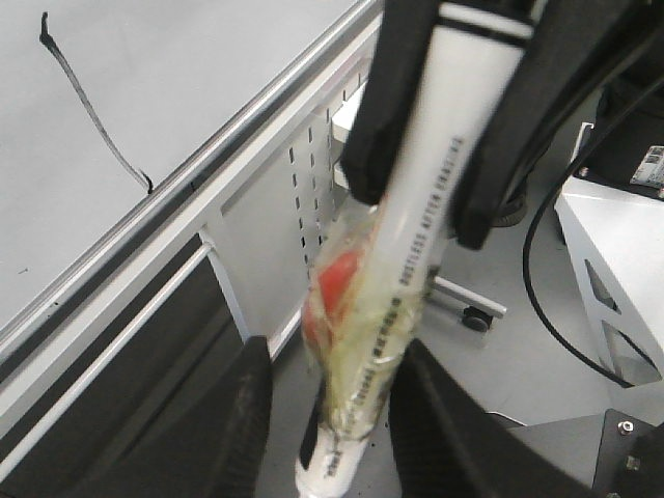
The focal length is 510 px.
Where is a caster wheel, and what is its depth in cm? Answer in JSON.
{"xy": [477, 320], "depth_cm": 121.9}
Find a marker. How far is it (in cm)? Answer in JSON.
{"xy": [446, 156], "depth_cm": 8.8}
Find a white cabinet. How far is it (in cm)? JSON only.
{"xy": [612, 270], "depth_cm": 46.2}
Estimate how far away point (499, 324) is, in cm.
126.2
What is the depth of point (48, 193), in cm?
32.1
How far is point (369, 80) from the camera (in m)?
0.090
